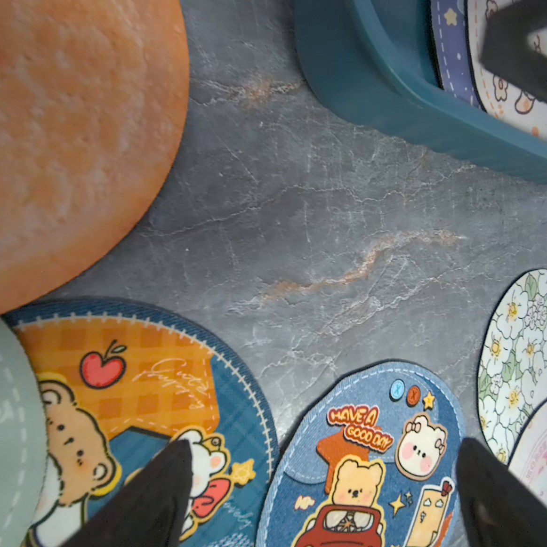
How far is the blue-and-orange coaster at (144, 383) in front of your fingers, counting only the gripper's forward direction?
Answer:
49 millimeters
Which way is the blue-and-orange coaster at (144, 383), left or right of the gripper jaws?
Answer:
left
